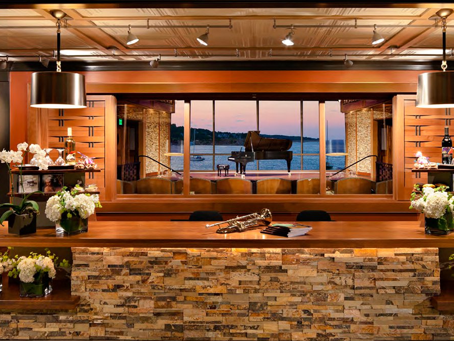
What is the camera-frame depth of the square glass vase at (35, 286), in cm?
455.5
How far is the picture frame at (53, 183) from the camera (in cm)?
561.3
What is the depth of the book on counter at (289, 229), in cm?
449.2
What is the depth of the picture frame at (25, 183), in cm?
562.5
